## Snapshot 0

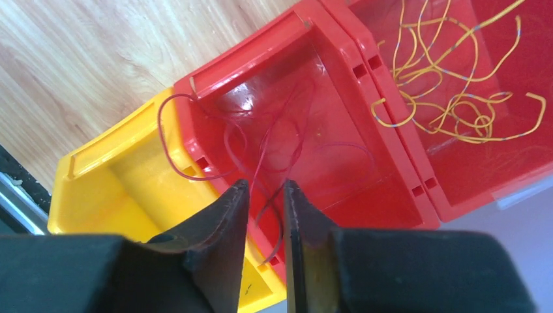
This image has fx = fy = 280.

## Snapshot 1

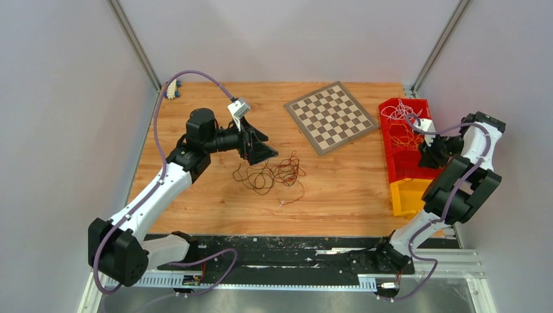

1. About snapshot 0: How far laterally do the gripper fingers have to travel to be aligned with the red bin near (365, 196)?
Right 9.1 centimetres.
